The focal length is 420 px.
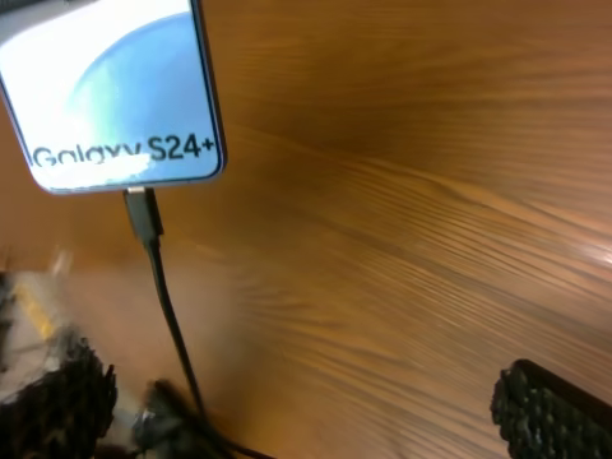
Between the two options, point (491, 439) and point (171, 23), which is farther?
point (491, 439)

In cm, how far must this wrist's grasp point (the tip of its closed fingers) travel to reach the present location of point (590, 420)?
5.3

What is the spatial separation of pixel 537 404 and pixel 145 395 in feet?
1.96

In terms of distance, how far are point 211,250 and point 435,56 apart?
354mm

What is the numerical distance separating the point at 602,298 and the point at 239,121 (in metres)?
0.44

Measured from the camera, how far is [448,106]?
1.209 feet

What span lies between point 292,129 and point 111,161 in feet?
1.14

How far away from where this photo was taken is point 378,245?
1.298ft

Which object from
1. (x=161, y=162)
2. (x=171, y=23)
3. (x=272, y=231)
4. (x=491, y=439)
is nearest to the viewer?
(x=171, y=23)

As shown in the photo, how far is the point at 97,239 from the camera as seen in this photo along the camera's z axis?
0.74 metres

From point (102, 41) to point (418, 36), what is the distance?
33.7cm

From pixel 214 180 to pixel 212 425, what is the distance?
311 mm

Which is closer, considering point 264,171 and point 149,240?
point 149,240

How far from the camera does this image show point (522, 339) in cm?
30.9

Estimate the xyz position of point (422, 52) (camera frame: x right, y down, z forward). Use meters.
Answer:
(0.112, -0.169, 0.391)

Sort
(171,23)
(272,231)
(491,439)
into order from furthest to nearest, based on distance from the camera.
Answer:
(272,231), (491,439), (171,23)

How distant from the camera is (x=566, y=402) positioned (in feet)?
0.24

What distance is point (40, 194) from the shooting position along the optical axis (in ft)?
2.40

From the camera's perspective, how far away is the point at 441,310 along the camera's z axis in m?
0.35

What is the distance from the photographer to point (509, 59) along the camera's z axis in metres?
0.34

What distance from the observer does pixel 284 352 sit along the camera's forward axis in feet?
1.48

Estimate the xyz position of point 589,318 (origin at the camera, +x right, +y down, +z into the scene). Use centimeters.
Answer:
(19.9, 6.2, 28.4)

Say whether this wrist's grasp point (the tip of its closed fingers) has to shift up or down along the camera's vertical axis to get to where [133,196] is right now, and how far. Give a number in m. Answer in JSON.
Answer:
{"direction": "up", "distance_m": 0.047}

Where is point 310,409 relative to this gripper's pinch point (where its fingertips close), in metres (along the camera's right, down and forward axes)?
(0.003, 0.150, 0.326)

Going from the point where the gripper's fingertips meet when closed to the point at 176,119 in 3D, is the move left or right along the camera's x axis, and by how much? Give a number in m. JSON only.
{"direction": "left", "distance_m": 0.049}

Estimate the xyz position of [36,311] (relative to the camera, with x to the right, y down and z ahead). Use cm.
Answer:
(-158.6, 48.4, 244.9)

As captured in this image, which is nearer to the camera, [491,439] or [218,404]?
[491,439]
